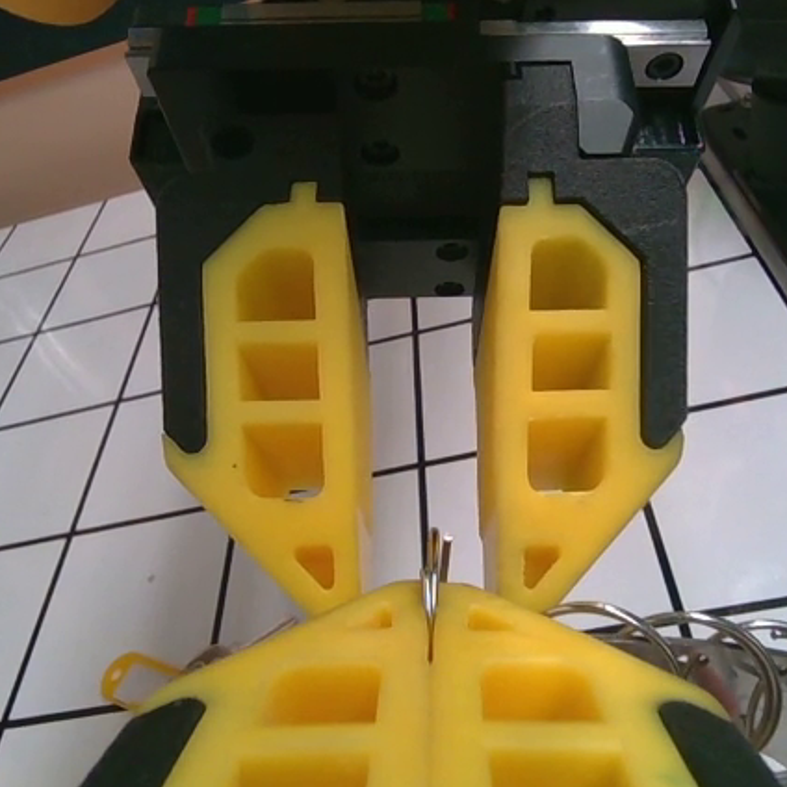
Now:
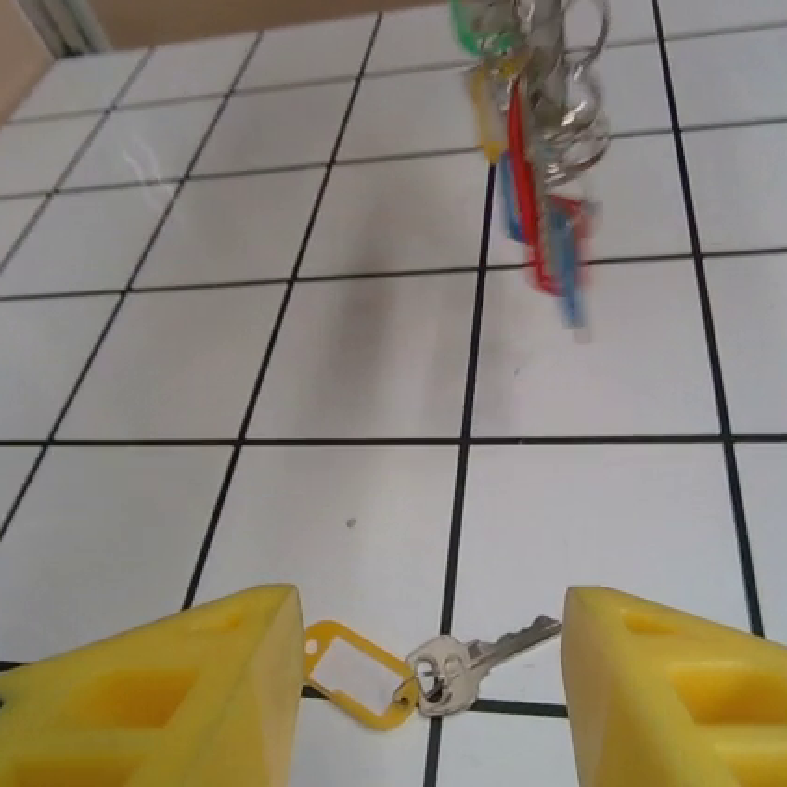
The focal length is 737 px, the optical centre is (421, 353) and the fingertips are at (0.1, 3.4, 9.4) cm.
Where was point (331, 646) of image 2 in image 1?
[129, 671]
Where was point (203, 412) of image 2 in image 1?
[43, 516]
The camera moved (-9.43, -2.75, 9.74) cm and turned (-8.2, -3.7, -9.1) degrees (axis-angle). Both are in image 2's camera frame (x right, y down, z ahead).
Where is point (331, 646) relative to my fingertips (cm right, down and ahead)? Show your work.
Match in image 1: (129, 671)
Lens distortion: small
With the camera's turn undone = (129, 671) rotated by (8.2, 3.7, 9.1) degrees = (159, 505)
Disparity in x = 159 - 331 = -172 px
Pixels from centre = 159 - 421 = -262 px
Depth = (focal length · move right - pixels from centre · move ahead) / disparity = (737 · (-9.43) - (-262) · 9.74) / (-172) = (-6949.91 - (-2551.88)) / (-172) = -4398.03 / (-172) = 25.6 cm
Right of the camera = (x - centre x) · depth / focal length = (331 - 421) · 25.6 / 737 = -3.1 cm
Down from the camera = (y - centre y) · depth / focal length = (646 - 353) · 25.6 / 737 = 10.2 cm
From the fingertips = (right, down, depth) - fingertips = (-3.1, 10.2, 25.6) - (0.1, 3.4, 9.4) = (-3.2, 6.8, 16.2) cm
Between the fingers? no
